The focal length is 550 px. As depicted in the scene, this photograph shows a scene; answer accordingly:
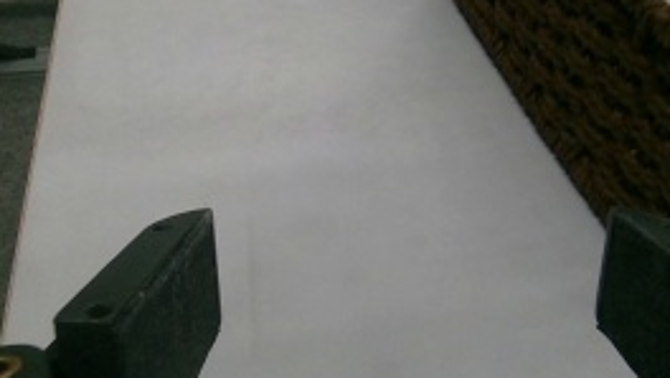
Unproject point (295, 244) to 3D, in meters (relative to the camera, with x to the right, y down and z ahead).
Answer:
(-0.014, 0.020, 0.197)

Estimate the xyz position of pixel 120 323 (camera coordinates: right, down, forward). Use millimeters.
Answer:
(-26, 16, 67)

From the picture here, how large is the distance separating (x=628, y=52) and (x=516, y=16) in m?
0.07

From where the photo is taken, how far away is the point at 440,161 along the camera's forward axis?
0.23m

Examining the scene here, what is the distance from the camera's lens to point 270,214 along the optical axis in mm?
205

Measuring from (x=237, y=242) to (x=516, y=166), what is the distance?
0.12 metres

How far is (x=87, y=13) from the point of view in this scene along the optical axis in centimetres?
27.7

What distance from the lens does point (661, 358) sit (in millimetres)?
82

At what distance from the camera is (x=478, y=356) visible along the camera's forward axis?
17.3 cm

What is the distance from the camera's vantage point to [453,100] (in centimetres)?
25.2

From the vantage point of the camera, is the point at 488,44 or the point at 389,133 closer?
the point at 389,133

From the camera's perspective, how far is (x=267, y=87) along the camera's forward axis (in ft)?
0.82

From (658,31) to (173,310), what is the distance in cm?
16.7

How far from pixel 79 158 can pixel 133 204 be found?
0.03m

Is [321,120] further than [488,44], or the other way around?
[488,44]

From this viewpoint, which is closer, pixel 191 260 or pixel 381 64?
pixel 191 260

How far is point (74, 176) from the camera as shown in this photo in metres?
0.21
